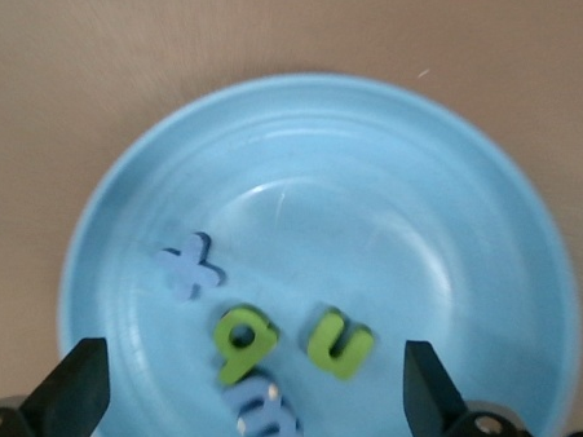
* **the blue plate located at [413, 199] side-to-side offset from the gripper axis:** Right 6.1 centimeters
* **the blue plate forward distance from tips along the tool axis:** 4.3 centimeters
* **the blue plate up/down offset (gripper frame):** Up 5.0 centimeters
